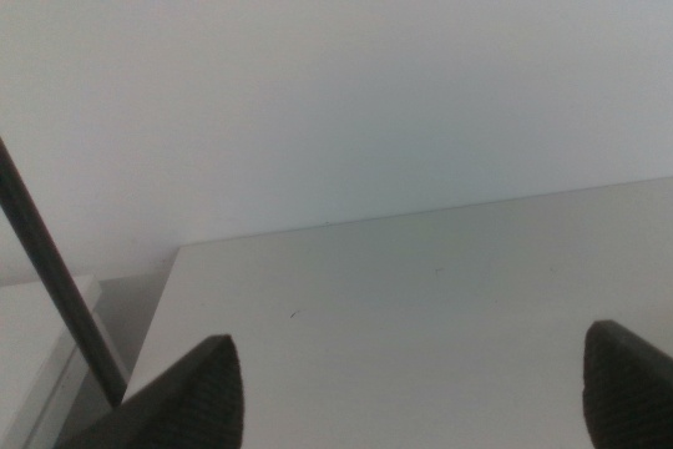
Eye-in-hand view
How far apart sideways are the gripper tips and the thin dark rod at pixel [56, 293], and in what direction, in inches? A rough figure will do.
10 in to the left

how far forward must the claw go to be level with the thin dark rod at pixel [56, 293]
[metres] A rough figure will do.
~0.29 m

